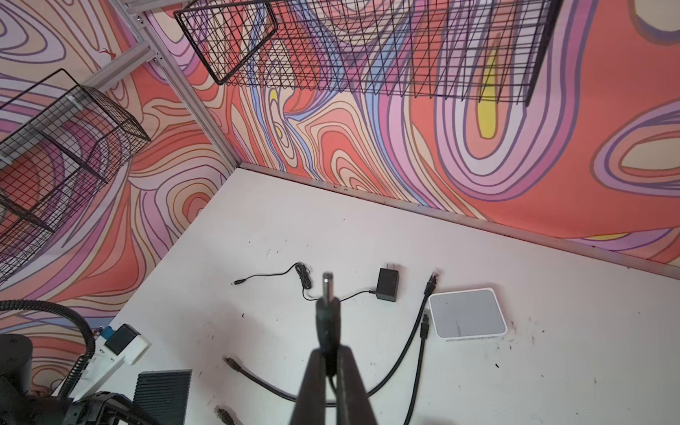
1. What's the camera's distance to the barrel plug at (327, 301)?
9.4 cm
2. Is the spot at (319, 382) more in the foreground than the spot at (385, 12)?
yes
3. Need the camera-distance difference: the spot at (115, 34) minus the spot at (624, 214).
15.8 cm
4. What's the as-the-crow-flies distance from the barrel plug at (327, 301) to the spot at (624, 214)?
55.5 cm
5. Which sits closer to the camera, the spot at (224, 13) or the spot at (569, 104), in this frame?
the spot at (569, 104)
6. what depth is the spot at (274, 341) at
53.0 cm
